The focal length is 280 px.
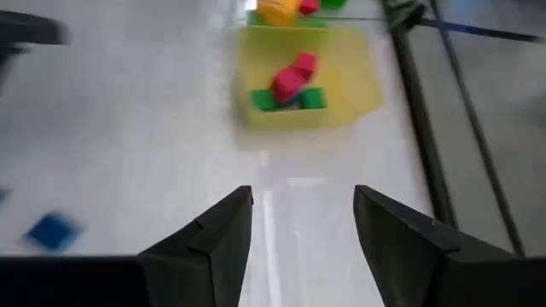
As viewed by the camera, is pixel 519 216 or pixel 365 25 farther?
pixel 519 216

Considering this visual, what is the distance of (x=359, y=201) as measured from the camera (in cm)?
9.8

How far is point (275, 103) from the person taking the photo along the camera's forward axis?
0.365 meters

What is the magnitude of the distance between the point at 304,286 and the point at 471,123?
1739 millimetres

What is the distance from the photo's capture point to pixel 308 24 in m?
0.419

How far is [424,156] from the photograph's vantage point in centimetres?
43.9

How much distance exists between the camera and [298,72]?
0.394 metres

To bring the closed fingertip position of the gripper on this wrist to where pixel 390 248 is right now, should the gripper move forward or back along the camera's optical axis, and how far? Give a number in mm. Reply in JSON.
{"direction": "back", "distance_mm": 31}

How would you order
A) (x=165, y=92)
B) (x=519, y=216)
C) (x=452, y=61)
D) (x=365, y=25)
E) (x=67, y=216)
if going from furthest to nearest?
1. (x=452, y=61)
2. (x=519, y=216)
3. (x=365, y=25)
4. (x=165, y=92)
5. (x=67, y=216)

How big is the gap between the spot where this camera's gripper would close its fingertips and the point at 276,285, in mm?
255

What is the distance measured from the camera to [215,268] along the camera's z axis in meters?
0.064

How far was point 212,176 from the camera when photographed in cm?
34.9

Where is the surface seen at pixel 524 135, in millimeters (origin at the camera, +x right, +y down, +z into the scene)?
(1545, -113, 1687)

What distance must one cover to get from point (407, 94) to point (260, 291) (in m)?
0.393

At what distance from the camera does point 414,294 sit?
68 millimetres

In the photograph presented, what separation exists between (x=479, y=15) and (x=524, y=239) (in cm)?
157.0

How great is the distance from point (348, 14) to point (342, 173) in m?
0.305

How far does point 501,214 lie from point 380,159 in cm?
147.9

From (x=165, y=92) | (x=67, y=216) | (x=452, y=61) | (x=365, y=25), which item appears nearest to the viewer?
(x=67, y=216)

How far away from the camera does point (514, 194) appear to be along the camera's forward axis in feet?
4.931

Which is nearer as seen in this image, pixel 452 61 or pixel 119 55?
pixel 119 55

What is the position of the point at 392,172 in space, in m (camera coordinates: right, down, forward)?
(0.180, 0.029, 0.416)

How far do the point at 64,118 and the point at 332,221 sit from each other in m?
0.356

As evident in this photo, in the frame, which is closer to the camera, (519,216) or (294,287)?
(294,287)

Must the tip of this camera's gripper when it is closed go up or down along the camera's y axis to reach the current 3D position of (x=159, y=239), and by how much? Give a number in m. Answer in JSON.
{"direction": "down", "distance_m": 0.078}

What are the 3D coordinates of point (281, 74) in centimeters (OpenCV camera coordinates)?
(1.3, -10.1, 35.6)

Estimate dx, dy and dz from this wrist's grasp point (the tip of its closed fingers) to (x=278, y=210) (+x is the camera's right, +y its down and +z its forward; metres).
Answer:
(-0.002, 0.054, 0.246)
